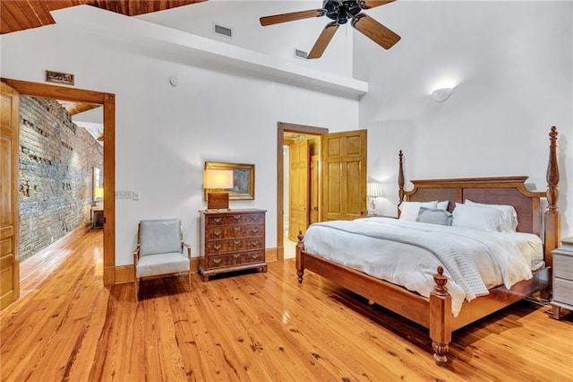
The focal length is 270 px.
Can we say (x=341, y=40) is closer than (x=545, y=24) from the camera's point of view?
No

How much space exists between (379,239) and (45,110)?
20.3 feet

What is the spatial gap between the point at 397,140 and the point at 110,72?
4486mm

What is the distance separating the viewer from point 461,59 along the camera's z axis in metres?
3.96

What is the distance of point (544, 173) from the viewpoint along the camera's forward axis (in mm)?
3150

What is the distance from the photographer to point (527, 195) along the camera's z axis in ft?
10.5

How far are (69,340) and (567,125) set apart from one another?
531cm

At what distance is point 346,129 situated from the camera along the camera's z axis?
17.9 ft

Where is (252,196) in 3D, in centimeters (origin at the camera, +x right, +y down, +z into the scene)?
(-56, 10, 449)

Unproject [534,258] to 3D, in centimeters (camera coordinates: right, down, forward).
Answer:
(261, 71, 288)

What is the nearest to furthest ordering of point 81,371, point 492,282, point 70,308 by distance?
point 81,371 < point 492,282 < point 70,308

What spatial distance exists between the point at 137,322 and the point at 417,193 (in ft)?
13.7

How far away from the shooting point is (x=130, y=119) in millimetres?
3613

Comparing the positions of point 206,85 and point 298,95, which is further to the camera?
point 298,95

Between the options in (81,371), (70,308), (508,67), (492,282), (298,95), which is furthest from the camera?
(298,95)

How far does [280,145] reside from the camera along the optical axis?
15.5 feet

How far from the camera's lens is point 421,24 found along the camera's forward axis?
454cm

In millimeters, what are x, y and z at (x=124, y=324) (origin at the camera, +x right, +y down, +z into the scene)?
(-1494, 1229, 2533)

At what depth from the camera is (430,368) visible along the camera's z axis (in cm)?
192

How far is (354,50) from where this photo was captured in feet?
18.4

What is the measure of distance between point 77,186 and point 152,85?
5.25 metres

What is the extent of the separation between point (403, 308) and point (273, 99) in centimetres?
368

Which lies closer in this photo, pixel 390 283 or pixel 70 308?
pixel 390 283
